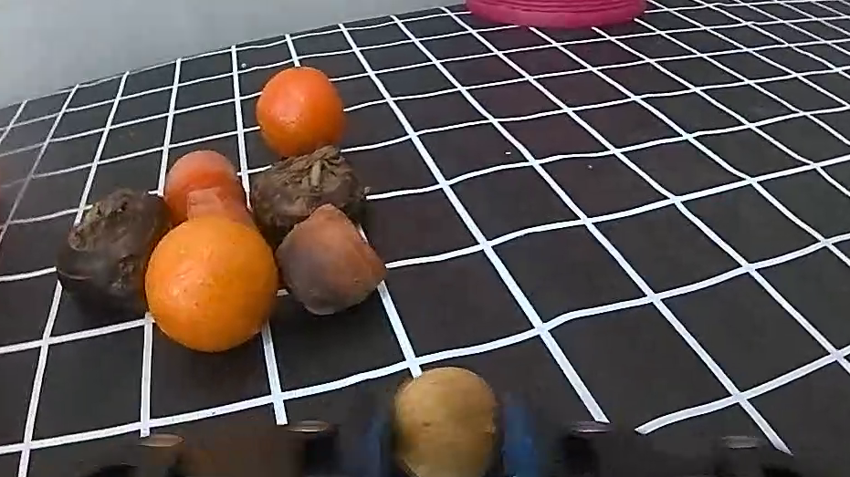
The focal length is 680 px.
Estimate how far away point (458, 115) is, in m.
0.336
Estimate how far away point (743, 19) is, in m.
0.466
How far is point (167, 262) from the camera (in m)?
0.186
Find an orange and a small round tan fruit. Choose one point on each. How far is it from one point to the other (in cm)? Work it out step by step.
Orange: pixel (299, 108), depth ≈ 28.7 cm
Small round tan fruit: pixel (440, 409), depth ≈ 13.2 cm
Gap in the image plane ≈ 10.9 cm
Depth gap = 28.7 − 13.2 = 15.5 cm
Straight-line distance = √(gap in the image plane² + depth gap²) = √(10.9² + 15.5²) = 18.9 cm
